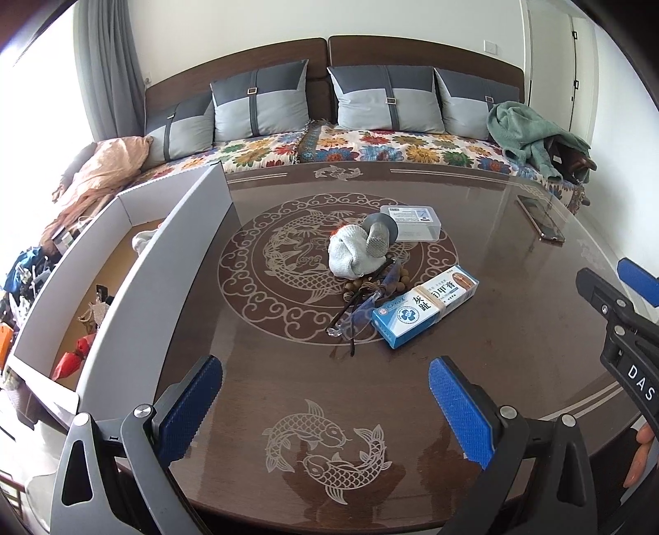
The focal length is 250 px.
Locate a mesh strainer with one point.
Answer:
[379, 238]

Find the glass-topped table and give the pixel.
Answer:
(515,329)

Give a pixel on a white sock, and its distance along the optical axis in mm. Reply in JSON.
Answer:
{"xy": [142, 240], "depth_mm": 359}

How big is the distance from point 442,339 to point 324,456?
17.5 centimetres

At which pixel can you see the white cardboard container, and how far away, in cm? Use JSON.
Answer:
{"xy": [136, 288], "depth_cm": 22.6}

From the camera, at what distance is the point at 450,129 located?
1053 mm

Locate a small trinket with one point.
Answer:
(93,315)

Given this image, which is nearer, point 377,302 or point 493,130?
point 377,302

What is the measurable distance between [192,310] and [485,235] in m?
0.484

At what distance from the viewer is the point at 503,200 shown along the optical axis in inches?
18.05

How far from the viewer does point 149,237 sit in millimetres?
364

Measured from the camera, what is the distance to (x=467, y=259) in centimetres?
33.9

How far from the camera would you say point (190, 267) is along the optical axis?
35.0 cm

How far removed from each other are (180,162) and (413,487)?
1.535 m

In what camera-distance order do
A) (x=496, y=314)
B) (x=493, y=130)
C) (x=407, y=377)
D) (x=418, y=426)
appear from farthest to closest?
(x=493, y=130) > (x=496, y=314) > (x=407, y=377) > (x=418, y=426)

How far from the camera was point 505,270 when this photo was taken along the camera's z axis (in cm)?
31.6

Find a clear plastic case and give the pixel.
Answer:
(414, 222)

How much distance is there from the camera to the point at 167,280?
289 millimetres

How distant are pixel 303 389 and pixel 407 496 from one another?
148mm

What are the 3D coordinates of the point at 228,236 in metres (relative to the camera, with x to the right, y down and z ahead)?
(-0.167, -0.089, 0.426)

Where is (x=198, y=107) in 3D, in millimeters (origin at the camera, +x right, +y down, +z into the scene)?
(-738, -1064, 1100)

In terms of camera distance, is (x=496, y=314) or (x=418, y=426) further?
(x=496, y=314)

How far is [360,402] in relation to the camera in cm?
22.3
